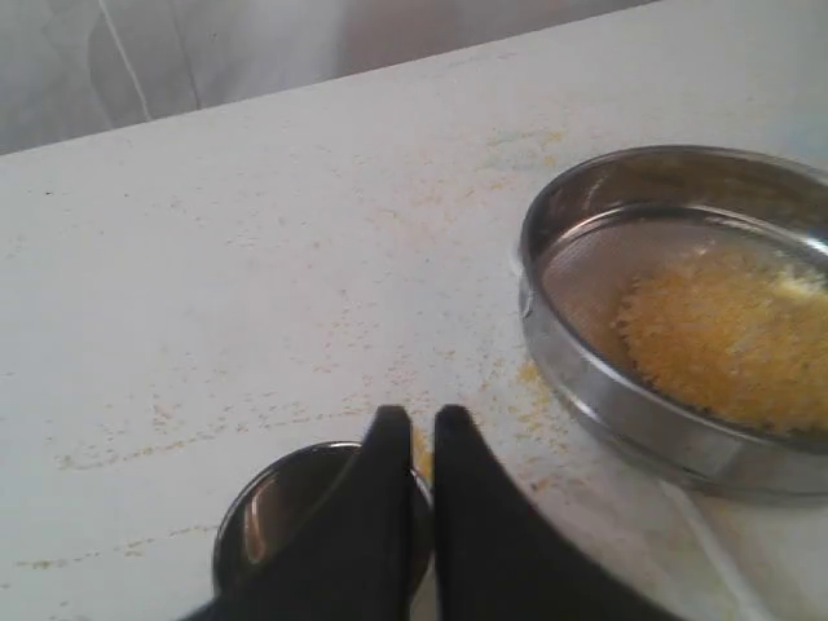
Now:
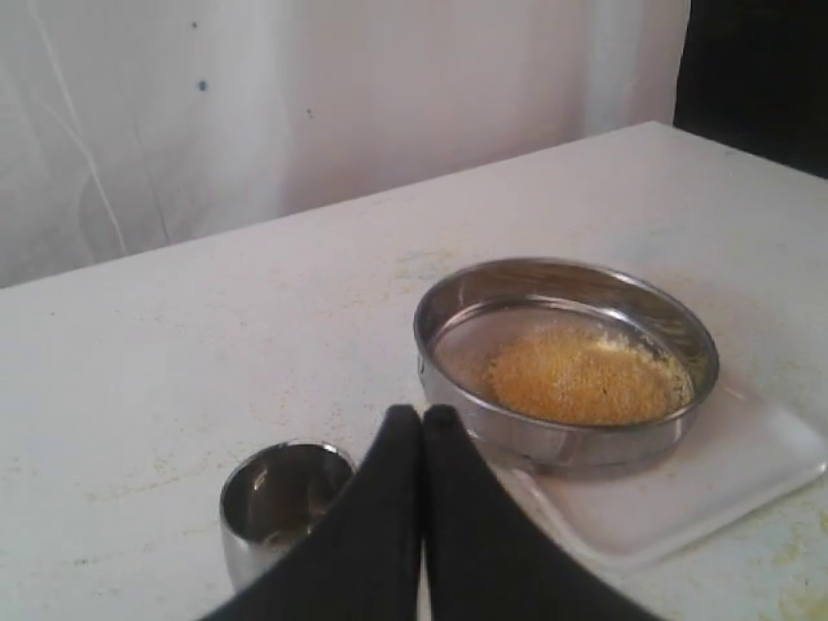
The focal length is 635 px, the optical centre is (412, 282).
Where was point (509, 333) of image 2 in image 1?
[645, 257]
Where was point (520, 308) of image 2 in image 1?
[663, 220]
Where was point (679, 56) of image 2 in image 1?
out of view
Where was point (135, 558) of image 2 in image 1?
[116, 563]
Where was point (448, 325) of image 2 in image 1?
[562, 239]
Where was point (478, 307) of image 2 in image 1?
[606, 215]
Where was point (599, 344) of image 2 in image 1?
[785, 285]
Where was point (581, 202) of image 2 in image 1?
[736, 68]
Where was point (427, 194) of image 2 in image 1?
[525, 52]
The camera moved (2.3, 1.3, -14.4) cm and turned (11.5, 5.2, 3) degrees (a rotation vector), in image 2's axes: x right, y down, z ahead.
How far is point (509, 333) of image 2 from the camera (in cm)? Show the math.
In image 1: (645, 257)
Lens distortion: small
Corrected for the turn = (645, 257) rotated by (-11.5, -5.2, -3) degrees = (585, 374)
Disparity in x = 585 - 509 = 76 px
Pixels from centre = 585 - 412 = 173 px
Depth = (focal length · move right - pixels from centre · move ahead) / disparity = (635 · 2.3 - 173 · (-14.4)) / 76 = (1460.5 - (-2491.2)) / 76 = 3951.7 / 76 = 52.0 cm
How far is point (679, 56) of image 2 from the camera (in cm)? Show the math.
In image 1: out of view, so can't triangulate
Depth ≈ 101.2 cm
